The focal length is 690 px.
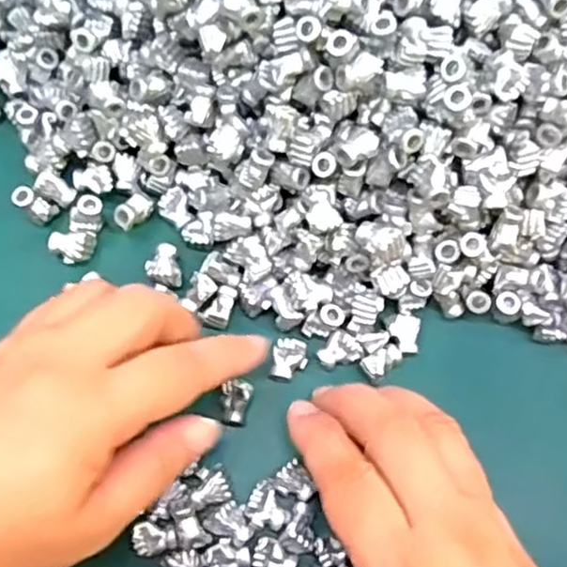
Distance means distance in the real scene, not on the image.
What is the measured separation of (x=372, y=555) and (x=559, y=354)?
0.13 metres

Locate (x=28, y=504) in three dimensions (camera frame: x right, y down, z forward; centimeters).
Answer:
(-7.8, 6.7, 20.4)

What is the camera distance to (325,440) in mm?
240

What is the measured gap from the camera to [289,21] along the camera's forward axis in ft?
0.90

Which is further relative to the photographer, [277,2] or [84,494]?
[277,2]

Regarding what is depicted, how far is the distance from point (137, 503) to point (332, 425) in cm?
7.3

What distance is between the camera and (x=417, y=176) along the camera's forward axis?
0.27m

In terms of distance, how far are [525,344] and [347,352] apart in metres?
0.08

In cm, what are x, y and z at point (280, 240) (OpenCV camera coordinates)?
(-0.1, -1.8, 28.9)

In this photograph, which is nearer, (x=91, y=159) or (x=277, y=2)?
(x=277, y=2)

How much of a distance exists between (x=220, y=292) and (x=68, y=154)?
0.308ft

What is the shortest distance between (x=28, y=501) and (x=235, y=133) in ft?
0.52

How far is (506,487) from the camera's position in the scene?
27.9 cm

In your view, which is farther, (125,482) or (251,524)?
(251,524)

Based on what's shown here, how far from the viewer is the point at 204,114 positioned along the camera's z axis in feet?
0.94

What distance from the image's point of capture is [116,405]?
215 mm

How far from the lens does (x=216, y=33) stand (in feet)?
0.89

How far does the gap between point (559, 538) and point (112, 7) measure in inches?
11.28

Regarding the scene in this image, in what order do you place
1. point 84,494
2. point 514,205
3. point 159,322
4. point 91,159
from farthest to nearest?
1. point 91,159
2. point 514,205
3. point 159,322
4. point 84,494

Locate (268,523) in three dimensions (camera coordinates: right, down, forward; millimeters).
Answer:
(-6, 93, 260)

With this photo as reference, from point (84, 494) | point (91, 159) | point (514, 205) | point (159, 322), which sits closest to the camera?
point (84, 494)

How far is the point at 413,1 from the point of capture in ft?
0.89

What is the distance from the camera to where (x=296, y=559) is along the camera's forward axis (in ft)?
0.84
